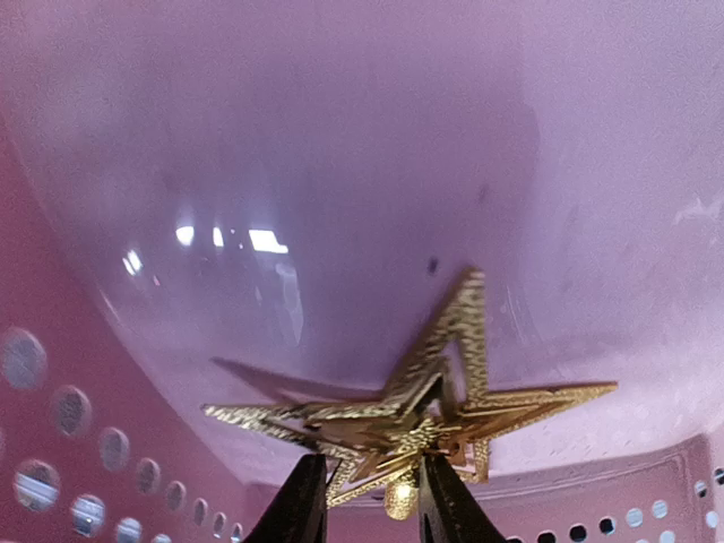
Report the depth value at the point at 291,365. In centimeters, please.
Estimated at 7.1cm.
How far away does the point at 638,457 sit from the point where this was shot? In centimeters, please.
Maybe 11.3cm.
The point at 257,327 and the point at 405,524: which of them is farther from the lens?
The point at 405,524, I'd say.
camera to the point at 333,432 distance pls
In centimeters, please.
8.4cm.
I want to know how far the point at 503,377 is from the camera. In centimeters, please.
7.2cm.
